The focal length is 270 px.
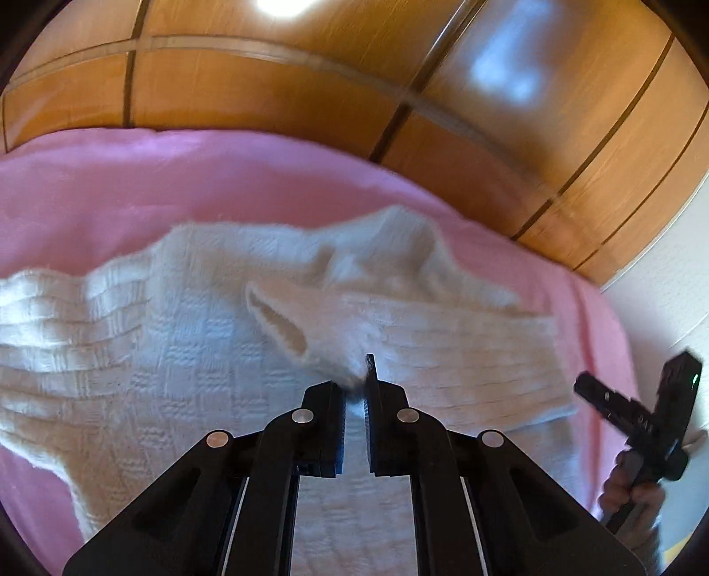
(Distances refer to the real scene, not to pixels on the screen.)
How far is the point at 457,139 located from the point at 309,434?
0.458 metres

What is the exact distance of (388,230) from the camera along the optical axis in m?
0.251

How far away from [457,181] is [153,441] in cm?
53.5

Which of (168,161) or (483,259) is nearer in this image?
(168,161)

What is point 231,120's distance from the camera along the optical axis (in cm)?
31.1

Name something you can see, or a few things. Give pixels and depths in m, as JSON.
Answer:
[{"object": "wooden panelled wall", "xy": [309, 89], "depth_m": 0.294}, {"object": "pink blanket", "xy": [132, 177], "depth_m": 0.207}]

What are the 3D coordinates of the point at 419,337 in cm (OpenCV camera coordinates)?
(5.1, 3.3, 20.9)

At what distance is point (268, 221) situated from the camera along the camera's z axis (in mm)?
261

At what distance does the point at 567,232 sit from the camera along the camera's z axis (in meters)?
0.544

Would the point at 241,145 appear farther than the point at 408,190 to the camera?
No

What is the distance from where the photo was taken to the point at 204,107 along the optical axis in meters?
0.281

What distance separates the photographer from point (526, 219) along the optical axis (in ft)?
1.696

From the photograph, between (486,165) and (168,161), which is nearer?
(168,161)

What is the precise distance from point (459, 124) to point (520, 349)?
0.342 metres

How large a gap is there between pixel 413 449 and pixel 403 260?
20.8 centimetres

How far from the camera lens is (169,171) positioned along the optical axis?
23.5 cm

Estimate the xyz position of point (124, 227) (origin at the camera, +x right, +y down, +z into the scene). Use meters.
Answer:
(-0.213, -0.064, 0.181)

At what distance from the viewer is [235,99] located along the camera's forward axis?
284mm
